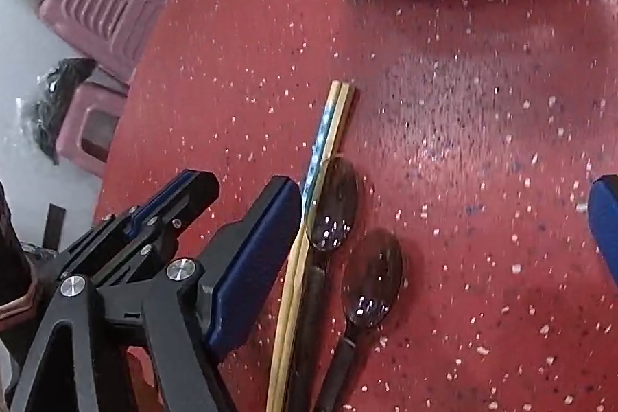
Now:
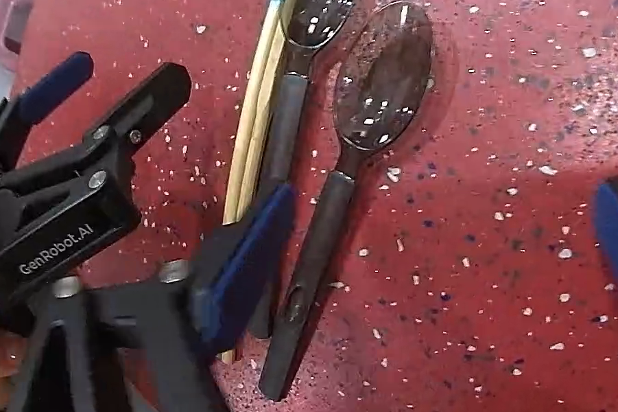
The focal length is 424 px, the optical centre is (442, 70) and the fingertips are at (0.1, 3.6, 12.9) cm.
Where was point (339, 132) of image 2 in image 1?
[345, 311]
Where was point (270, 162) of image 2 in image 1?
[302, 326]
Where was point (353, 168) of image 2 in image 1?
[354, 336]
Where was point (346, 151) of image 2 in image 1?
[350, 326]
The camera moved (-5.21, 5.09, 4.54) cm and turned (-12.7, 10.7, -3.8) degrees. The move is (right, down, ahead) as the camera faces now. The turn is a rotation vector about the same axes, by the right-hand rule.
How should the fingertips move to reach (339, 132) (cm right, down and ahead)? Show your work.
Match in image 1: (345, 311)
Lens distortion: too large to triangulate
Depth by eye ≈ 13.8 cm
Right of the camera ≈ -3.5 cm
Down from the camera ≈ 2.1 cm
From the fingertips = (right, down, depth) - fingertips = (-3.5, 2.1, 13.8) - (0.1, 3.6, 12.9) = (-3.6, -1.5, 0.9) cm
Is that point where the fingertips would close? maybe
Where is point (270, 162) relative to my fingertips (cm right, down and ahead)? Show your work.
Match in image 1: (302, 326)
Lens distortion: too large to triangulate
Depth by eye ≈ 14.5 cm
Right of the camera ≈ -6.4 cm
Down from the camera ≈ 3.4 cm
From the fingertips = (right, down, depth) - fingertips = (-6.4, 3.4, 14.5) - (0.1, 3.6, 12.9) = (-6.5, -0.2, 1.6) cm
Is that point where the fingertips would close? no
